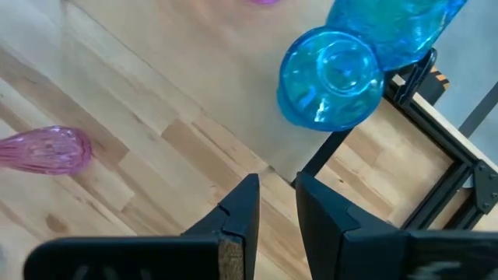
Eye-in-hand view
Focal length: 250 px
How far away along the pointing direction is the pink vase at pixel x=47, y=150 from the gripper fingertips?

18.4 centimeters

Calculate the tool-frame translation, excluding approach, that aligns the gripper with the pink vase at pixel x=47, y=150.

left: 26.3 centimeters / down: 6.4 centimeters

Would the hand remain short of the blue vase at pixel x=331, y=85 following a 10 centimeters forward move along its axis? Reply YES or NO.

NO

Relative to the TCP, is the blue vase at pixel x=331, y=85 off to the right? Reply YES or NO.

YES

